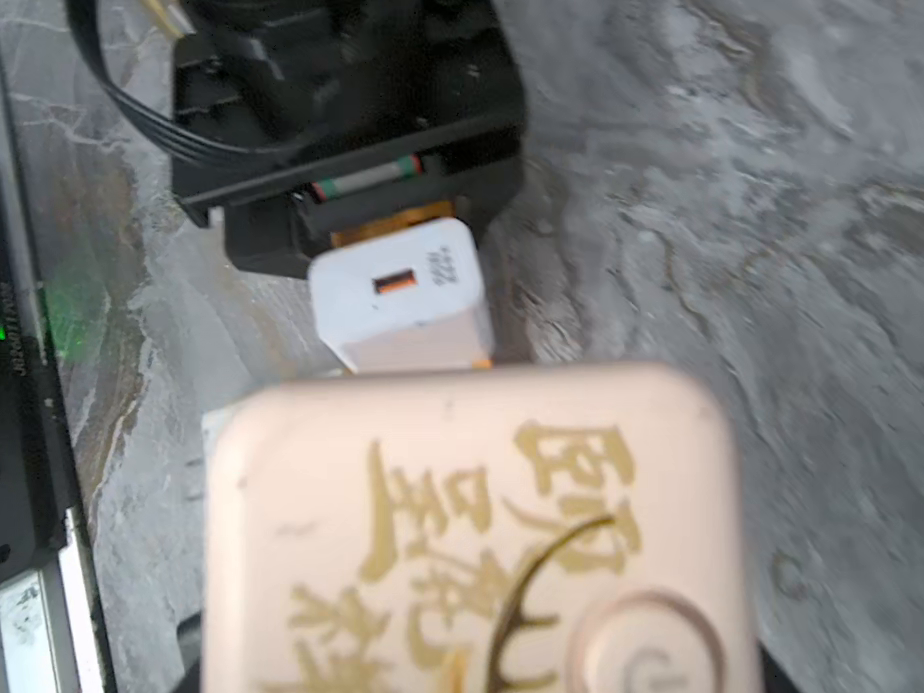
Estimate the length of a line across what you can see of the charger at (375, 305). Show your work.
Actual size ≈ 5.0 cm
Endpoints: (312, 316), (485, 287)
Size in the image = sqrt((485 - 312)^2 + (316 - 287)^2) = 175 px
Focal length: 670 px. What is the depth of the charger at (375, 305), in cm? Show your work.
Depth = focal length * actual size / size in the image = 670 * 5.0 / 175 = 19.1 cm
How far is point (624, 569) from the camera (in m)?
0.065
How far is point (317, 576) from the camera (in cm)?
6.4
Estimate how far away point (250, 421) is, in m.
0.068
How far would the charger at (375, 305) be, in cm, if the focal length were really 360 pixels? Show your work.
Depth = focal length * actual size / size in the image = 360 * 5.0 / 175 = 10.3 cm
